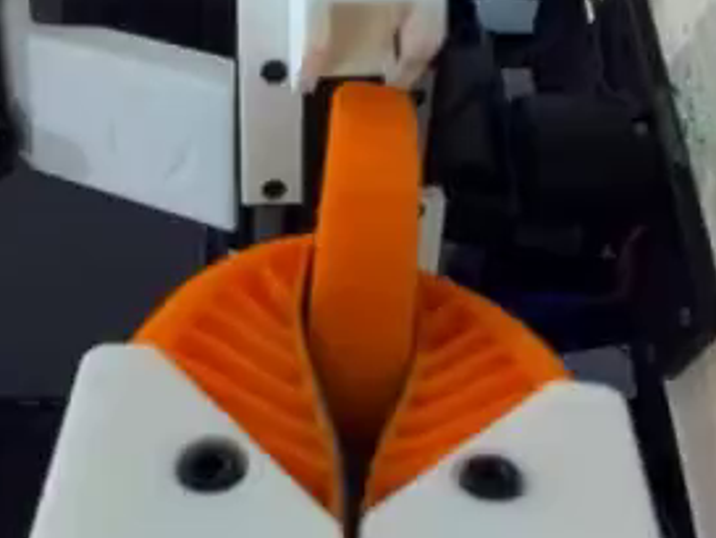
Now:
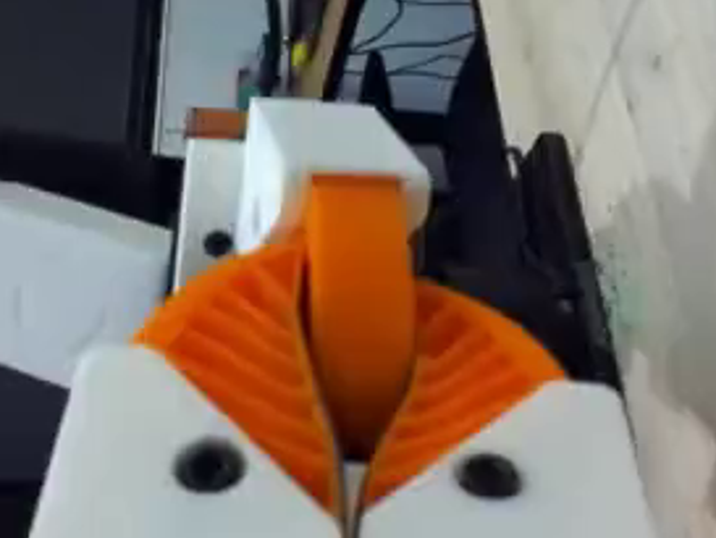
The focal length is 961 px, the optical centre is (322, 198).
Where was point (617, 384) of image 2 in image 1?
[697, 203]
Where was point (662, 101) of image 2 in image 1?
out of view
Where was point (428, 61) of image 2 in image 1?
out of view
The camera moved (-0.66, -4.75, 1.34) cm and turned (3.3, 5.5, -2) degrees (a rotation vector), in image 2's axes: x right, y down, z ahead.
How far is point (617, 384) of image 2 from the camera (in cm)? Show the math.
Same point in image 1: (697, 203)
Lens distortion: small
Without the rotation = (697, 203) rotated by (-3.3, -5.5, 2) degrees = (594, 269)
Shift in y = 269 − 384 = -115 px
Pixels from centre = 269 − 198 = 71 px
Depth = (focal length × move down − pixels from centre × move ahead) ÷ shift = (961 × (-4.75) − 71 × 1.34) ÷ (-115) = (-4564.75 − 95.14) ÷ (-115) = -4659.89 ÷ (-115) = 40.5 cm
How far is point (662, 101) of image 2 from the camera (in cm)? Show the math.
Same point in image 1: out of view, so can't triangulate
Depth by eye ≈ 38.9 cm
